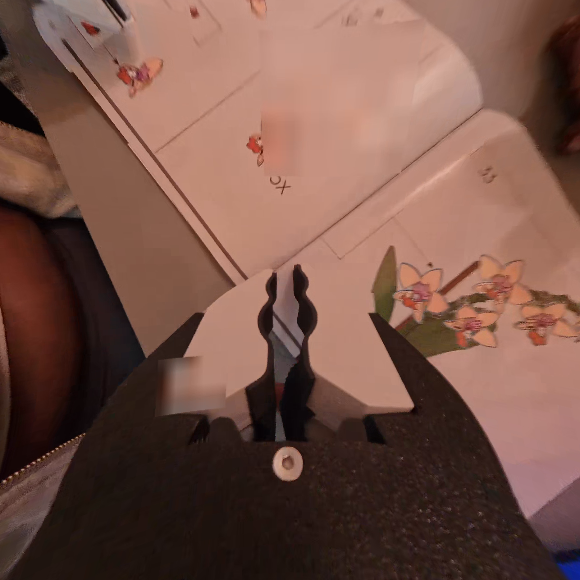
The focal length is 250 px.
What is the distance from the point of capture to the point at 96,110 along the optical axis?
15.4 cm

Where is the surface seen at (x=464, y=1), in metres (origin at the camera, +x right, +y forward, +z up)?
(0.104, 0.149, 0.171)

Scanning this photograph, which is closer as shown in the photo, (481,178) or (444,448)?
(444,448)

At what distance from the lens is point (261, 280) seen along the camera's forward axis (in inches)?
4.47

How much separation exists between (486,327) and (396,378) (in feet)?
0.36

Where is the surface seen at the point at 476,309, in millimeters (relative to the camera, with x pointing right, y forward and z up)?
(107, 144, -12)

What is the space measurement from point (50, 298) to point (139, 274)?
0.09 meters

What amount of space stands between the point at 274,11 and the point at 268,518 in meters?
0.23

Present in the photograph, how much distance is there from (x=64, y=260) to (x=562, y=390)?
350mm

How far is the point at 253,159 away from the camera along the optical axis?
0.15 metres

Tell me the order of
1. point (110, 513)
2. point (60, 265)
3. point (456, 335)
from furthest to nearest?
point (60, 265) → point (456, 335) → point (110, 513)

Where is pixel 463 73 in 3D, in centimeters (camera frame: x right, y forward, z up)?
(10.3, 14.7, 12.7)

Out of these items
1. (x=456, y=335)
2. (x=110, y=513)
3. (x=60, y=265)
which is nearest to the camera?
(x=110, y=513)

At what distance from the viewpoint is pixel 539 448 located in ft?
0.46

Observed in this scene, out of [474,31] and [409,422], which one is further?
[474,31]

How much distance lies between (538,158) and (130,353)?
1.053 feet

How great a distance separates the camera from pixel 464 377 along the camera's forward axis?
14.3 centimetres

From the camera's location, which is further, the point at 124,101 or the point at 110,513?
the point at 124,101

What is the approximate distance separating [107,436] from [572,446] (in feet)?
0.73

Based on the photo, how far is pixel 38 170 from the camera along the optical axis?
19.3cm

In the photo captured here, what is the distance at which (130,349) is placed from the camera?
0.22 meters

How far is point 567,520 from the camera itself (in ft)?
0.46

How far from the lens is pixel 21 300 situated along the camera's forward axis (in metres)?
0.17
